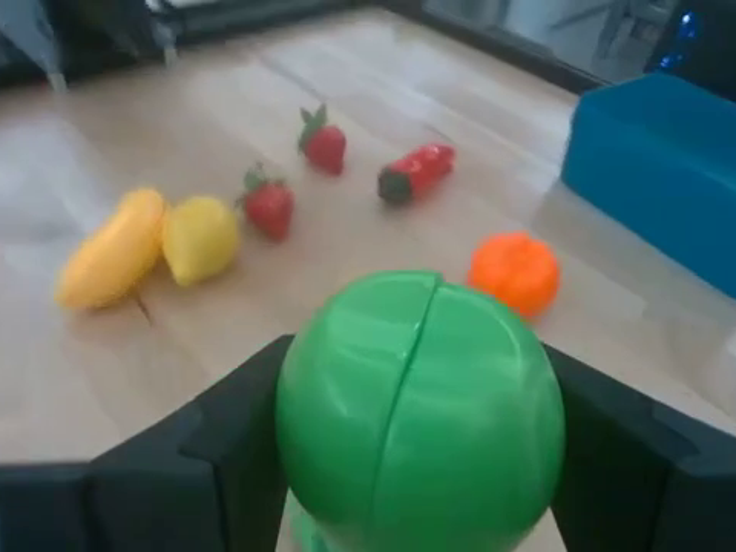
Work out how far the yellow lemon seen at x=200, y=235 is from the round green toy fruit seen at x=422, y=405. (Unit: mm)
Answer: My estimate is 242 millimetres.
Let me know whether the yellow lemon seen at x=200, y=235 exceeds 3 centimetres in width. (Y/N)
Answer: Y
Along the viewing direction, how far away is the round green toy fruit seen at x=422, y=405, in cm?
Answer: Somewhere near 7.0 centimetres.
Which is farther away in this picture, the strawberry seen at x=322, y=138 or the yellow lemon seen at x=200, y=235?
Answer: That would be the strawberry.
